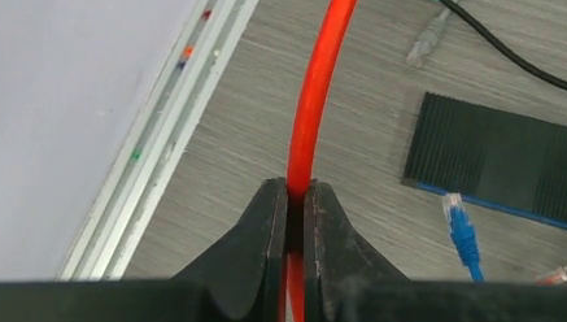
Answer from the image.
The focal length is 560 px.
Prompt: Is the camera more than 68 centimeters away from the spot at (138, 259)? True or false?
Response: False.

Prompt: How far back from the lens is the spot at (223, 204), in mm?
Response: I'd say 434 millimeters.

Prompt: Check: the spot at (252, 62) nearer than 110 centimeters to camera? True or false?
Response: True.

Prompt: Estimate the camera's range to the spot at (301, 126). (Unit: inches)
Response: I'd say 5 inches.

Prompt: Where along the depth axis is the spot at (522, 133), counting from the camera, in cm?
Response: It's 38 centimeters away.

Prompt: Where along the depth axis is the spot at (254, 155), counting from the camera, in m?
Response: Its depth is about 0.44 meters.

